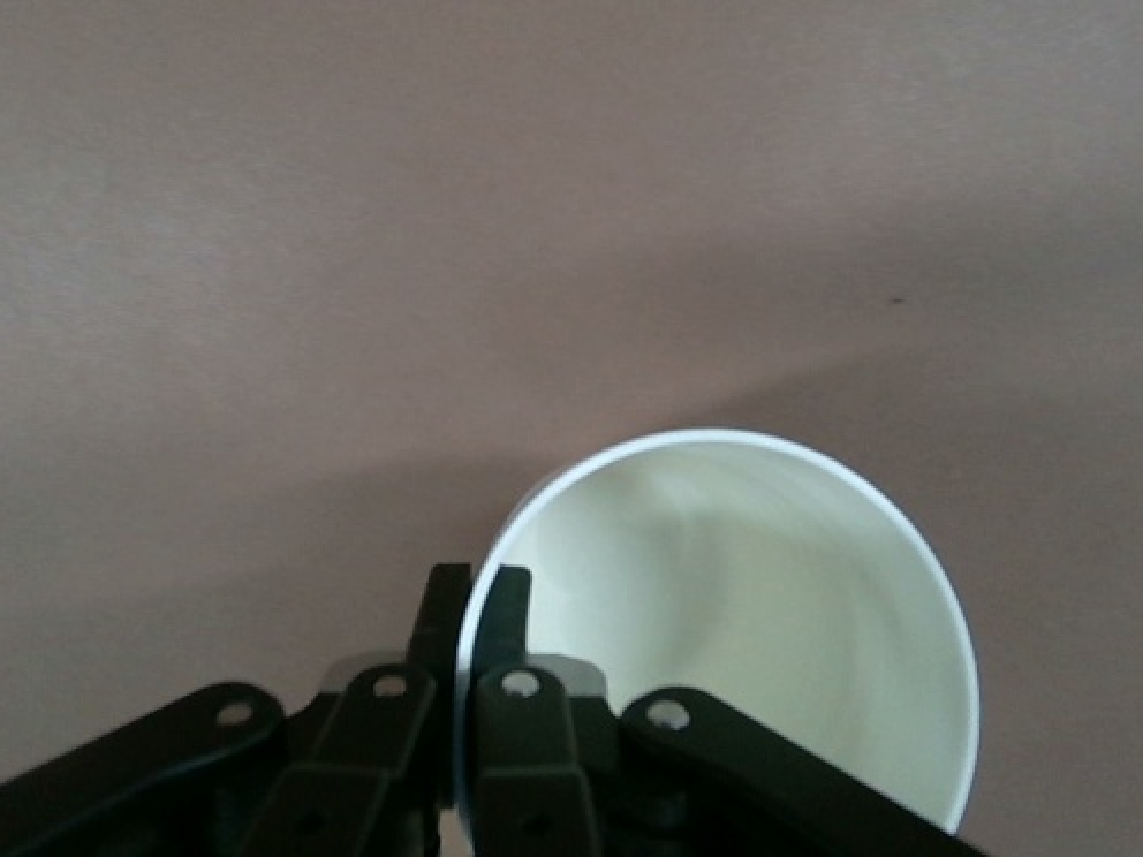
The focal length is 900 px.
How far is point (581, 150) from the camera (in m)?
0.235
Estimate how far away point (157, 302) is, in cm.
23.6
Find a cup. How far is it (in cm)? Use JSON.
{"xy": [727, 563], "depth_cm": 20.2}
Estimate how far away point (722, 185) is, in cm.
23.6
